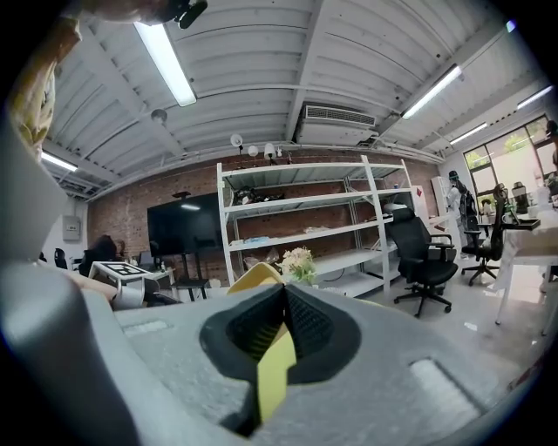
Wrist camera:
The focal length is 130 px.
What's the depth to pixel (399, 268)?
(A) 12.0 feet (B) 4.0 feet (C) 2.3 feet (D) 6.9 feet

B

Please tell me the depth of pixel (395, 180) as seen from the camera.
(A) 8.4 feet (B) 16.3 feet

A

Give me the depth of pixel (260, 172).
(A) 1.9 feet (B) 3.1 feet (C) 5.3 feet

C

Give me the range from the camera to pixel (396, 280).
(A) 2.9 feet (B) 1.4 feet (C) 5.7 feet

C

